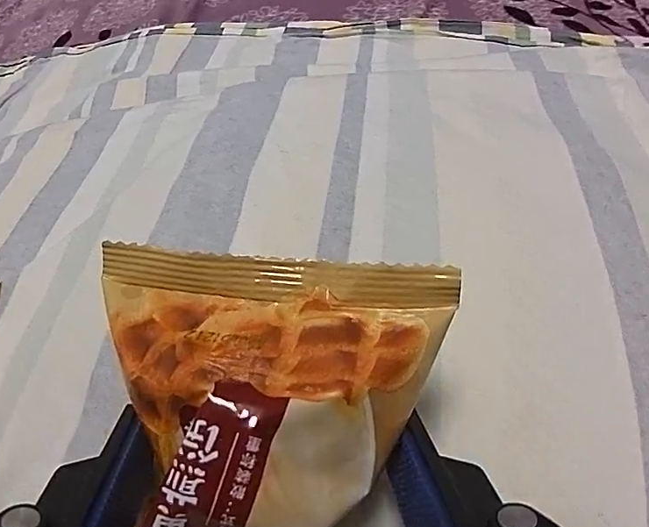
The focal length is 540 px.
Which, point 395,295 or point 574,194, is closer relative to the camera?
point 395,295

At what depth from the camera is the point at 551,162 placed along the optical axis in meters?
0.20

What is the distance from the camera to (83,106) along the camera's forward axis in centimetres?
37.5

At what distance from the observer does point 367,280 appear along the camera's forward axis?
0.355ft

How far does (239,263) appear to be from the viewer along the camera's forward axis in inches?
4.60

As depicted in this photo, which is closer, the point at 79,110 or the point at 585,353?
the point at 585,353

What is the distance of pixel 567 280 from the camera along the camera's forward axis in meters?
0.16

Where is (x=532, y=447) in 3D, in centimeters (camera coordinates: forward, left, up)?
(12.7, -5.5, -4.7)

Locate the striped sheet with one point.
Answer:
[623, 313]

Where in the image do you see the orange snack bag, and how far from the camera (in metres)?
[272, 401], 0.090 metres

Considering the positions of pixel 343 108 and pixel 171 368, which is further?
pixel 343 108

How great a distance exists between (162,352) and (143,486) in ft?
0.09

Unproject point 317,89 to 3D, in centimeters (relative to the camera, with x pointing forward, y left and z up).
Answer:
(26.2, 0.3, 8.7)

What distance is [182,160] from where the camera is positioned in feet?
0.76

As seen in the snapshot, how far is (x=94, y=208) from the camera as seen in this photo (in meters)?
0.22

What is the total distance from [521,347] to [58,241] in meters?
0.18

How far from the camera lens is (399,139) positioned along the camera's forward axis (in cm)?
22.1

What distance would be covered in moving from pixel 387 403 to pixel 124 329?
5.7cm

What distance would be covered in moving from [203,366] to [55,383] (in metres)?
0.09
